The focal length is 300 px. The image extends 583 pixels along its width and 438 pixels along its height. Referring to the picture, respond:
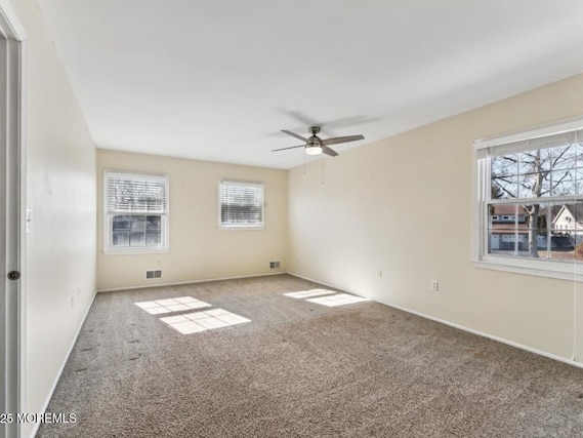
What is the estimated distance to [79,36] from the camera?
2.19m

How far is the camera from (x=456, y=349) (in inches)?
114

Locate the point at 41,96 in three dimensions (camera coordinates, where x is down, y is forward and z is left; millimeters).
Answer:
(-753, 1916, 1540)

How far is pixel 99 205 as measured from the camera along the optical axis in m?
5.28

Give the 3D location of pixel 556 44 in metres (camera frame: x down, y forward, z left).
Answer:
(-1.27, 2.12, -1.94)

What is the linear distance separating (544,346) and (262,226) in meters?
5.25

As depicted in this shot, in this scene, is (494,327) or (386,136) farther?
(386,136)

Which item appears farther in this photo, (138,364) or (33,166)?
(138,364)

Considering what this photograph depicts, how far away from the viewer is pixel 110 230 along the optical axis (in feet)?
17.7

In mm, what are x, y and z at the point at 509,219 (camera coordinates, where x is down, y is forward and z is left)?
(0, 3154, -2358)

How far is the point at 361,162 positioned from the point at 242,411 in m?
3.99

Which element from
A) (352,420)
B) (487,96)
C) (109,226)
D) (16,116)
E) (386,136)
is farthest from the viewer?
(109,226)

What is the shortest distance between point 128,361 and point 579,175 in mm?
4349

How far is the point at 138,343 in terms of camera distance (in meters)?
3.12

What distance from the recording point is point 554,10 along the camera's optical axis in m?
1.79

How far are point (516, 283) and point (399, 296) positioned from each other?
156 centimetres

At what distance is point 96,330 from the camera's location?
3449mm

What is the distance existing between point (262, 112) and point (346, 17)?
1.78 meters

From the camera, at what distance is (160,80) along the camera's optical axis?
2.81 m

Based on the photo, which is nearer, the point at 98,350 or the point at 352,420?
the point at 352,420

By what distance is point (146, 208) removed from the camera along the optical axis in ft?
18.7

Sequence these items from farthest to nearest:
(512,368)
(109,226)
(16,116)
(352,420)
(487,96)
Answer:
(109,226) → (487,96) → (512,368) → (352,420) → (16,116)

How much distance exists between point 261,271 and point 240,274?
0.51 meters
